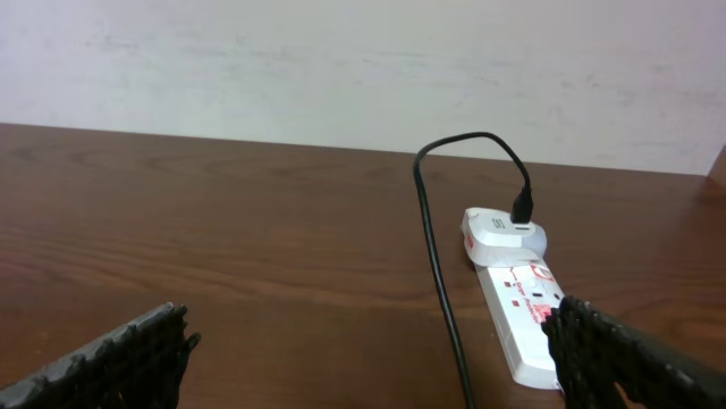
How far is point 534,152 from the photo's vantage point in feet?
1.94

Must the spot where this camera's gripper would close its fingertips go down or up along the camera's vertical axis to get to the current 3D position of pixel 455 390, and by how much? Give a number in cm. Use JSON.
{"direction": "down", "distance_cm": 9.4}

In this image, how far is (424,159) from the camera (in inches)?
22.66

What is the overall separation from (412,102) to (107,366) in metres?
0.55

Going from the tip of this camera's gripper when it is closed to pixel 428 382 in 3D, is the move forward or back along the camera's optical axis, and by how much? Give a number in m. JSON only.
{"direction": "forward", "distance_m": 0.161}

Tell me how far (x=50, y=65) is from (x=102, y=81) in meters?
0.08

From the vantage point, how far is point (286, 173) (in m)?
0.52

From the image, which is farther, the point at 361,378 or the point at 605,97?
the point at 605,97

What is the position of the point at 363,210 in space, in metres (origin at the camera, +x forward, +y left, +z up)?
(0.445, -0.005, -0.010)

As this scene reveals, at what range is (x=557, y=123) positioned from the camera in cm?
56.4

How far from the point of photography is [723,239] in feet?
1.41

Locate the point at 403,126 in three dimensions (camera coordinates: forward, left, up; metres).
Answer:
(0.584, -0.069, 0.121)

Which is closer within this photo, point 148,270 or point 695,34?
point 148,270

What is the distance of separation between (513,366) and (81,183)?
1.743 ft

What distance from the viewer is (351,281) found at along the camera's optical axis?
34.0 cm

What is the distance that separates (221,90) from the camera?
576 millimetres

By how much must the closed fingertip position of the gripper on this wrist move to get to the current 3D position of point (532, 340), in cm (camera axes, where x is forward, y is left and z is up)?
(16.7, -12.4, -6.3)

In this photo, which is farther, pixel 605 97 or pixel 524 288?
pixel 605 97

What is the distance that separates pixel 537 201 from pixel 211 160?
1.504 feet

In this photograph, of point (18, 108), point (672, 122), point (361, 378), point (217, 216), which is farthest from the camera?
point (18, 108)

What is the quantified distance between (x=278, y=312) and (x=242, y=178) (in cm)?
24.9

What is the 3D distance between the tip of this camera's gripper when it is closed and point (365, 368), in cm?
18.8

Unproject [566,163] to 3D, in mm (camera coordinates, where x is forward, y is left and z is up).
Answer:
(595, -336, 65)

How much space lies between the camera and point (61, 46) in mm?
557

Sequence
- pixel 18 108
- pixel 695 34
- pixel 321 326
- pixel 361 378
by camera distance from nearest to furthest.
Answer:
pixel 361 378
pixel 321 326
pixel 695 34
pixel 18 108

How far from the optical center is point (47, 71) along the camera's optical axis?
1.898 ft

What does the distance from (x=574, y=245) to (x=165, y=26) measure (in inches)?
24.37
